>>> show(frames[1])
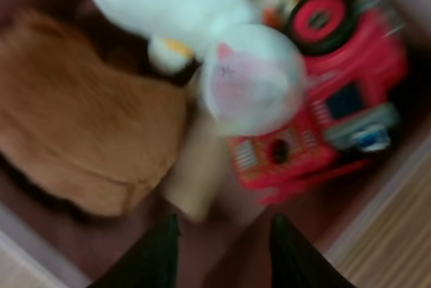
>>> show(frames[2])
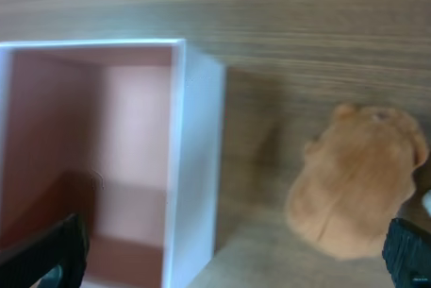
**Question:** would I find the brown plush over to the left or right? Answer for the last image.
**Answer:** Right.

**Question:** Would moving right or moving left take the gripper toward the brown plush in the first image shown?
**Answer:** Left.

